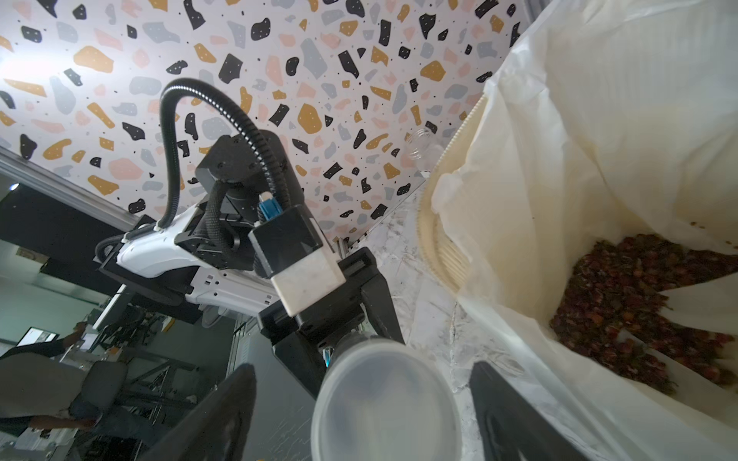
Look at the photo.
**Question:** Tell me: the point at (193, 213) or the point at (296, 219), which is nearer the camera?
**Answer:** point at (296, 219)

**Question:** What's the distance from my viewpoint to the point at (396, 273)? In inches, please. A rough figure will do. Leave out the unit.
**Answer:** 23

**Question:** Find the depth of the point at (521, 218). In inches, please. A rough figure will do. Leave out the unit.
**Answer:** 10

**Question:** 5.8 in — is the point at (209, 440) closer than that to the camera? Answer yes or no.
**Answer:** Yes.

